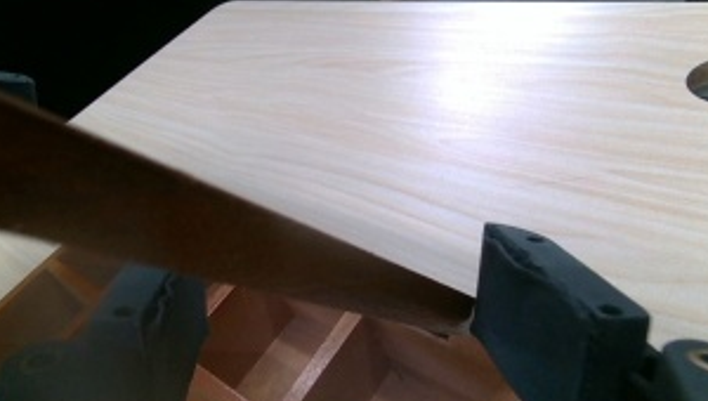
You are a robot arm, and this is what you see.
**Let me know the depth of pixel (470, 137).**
341 mm

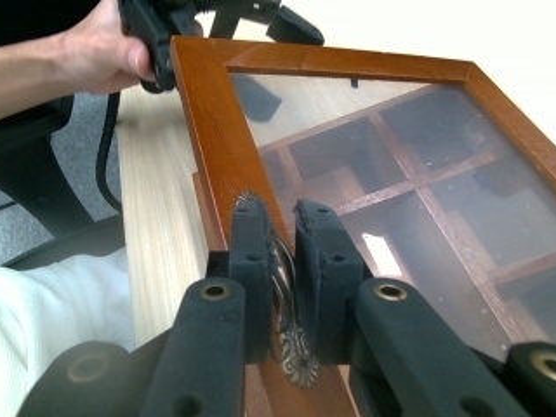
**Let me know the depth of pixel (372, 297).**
71 mm

